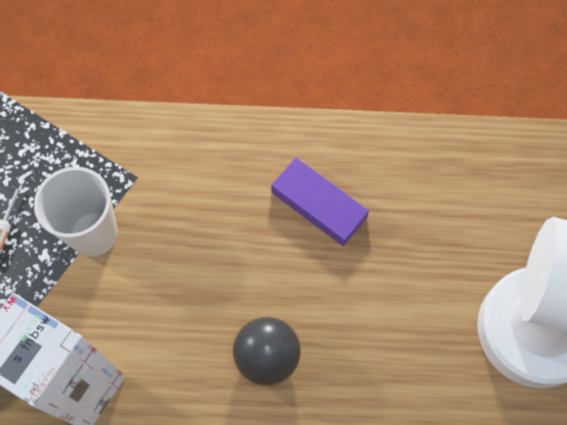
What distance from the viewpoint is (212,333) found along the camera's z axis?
2.677ft

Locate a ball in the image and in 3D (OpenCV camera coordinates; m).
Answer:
[267, 351], at (-0.015, 0.130, 0.743)

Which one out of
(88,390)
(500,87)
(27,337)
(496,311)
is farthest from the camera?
(500,87)

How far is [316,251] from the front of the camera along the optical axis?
0.848m

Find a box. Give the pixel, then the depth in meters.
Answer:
(53, 365), 0.615 meters

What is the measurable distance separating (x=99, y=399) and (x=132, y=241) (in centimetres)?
17.6

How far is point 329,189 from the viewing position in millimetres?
849

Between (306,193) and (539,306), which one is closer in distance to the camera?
(539,306)

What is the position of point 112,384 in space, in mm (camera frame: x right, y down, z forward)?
(-166, 167, 769)

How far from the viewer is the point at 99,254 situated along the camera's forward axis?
0.843 m

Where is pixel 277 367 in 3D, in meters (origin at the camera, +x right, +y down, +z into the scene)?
(-0.005, 0.145, 0.746)

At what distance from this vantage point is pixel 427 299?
0.829 metres

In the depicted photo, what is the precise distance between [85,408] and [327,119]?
1.342 ft

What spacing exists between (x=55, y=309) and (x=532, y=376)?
0.485 meters

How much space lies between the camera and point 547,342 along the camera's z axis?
0.728 metres

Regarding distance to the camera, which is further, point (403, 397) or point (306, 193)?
point (306, 193)

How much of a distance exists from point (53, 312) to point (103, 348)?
0.066 m

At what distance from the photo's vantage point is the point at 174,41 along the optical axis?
2008 mm

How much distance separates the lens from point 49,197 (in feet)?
2.586
